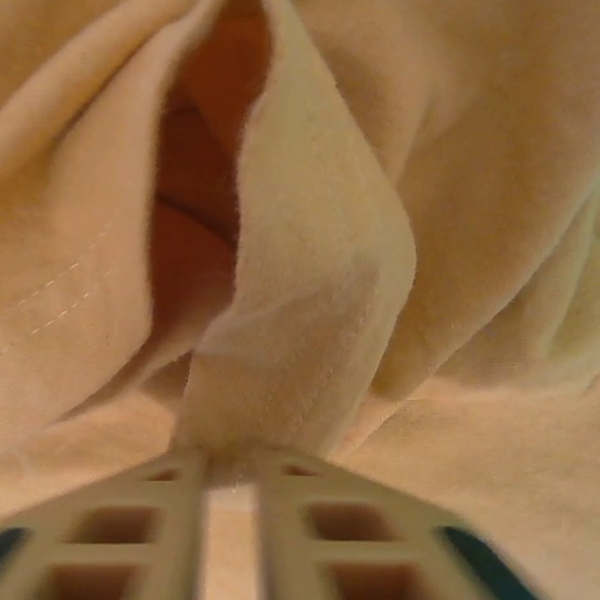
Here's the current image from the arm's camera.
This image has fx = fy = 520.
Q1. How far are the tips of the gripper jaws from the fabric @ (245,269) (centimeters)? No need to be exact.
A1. 4

